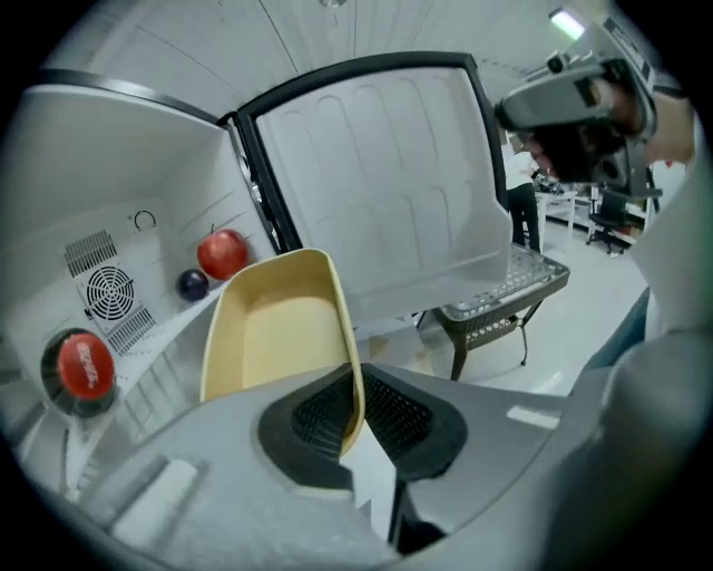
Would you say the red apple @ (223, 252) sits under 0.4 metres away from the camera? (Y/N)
Y.
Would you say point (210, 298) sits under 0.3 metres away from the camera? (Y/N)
Y.
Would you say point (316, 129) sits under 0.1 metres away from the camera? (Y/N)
N.
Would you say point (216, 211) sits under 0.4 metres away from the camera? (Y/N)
Y.
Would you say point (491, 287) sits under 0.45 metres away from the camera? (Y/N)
Y.
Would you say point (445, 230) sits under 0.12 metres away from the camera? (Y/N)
N.
